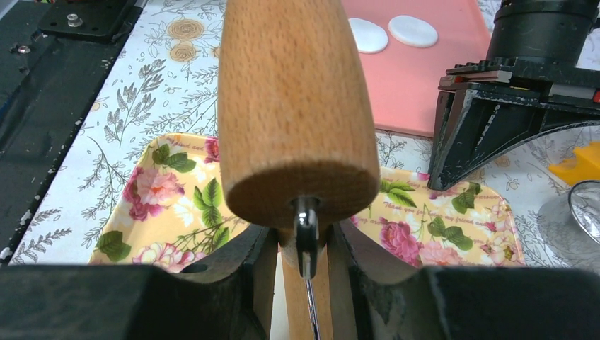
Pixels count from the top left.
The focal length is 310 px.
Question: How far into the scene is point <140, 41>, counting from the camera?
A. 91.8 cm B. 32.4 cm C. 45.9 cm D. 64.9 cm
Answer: B.

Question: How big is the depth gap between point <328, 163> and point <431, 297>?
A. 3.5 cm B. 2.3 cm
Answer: A.

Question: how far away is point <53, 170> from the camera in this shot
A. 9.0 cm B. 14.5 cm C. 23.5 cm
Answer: C.

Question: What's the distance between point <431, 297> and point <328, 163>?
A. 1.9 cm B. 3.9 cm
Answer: B.

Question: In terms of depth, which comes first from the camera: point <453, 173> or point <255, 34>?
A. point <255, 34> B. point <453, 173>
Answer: A.

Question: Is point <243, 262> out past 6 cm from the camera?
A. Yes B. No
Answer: A.

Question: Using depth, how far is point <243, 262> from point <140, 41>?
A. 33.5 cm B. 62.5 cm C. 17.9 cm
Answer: A.

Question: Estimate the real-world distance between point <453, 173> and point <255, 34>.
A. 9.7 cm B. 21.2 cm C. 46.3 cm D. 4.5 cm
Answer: B.

